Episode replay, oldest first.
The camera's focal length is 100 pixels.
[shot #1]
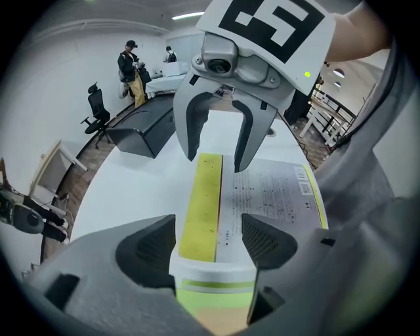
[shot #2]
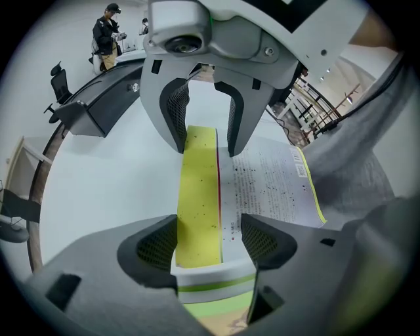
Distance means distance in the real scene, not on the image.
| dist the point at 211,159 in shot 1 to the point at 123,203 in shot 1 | 19.5 centimetres. |
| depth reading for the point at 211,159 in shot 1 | 20.8 centimetres. |
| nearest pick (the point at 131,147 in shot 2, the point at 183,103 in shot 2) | The point at 183,103 in shot 2. |
